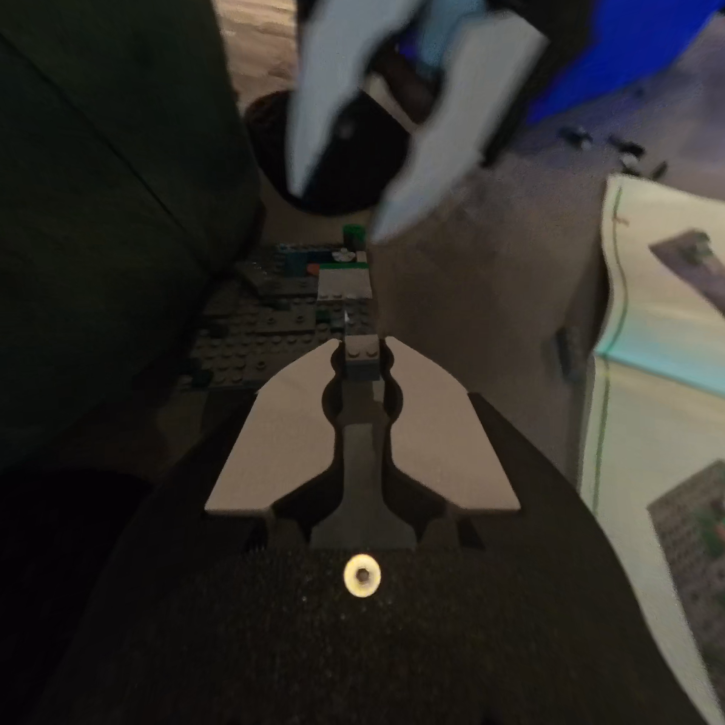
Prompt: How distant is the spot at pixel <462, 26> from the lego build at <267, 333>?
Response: Approx. 14.5 cm

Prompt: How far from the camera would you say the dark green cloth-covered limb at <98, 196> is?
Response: Approx. 12.6 cm

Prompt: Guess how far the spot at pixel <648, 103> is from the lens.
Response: Approx. 32.3 cm

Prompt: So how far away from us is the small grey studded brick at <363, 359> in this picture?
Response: Approx. 13.5 cm

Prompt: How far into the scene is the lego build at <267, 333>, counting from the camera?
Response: Approx. 16.1 cm

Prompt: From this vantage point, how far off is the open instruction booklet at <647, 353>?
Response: Approx. 18.0 cm

